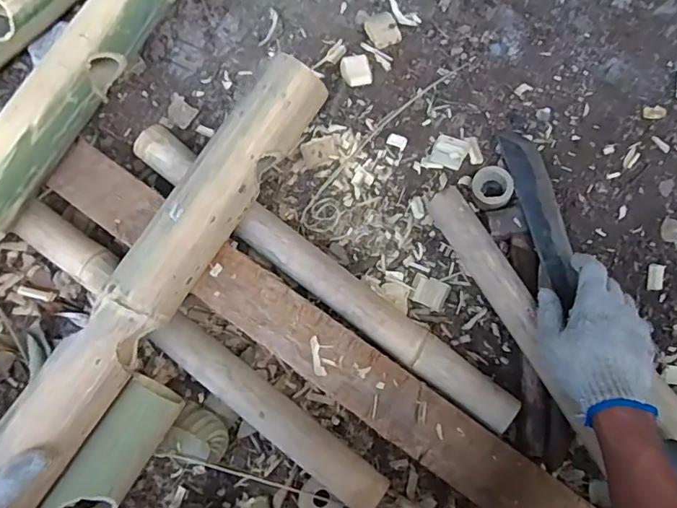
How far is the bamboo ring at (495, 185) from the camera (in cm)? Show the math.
Edges: (492, 165), (492, 209)
Actual span ≈ 5.3 cm
Span in pixels = 209 − 165 = 44 px
Focal length ≈ 520 px
Depth = focal length × actual span / span in pixels = 520 × 5.3 / 44 = 62.6 cm
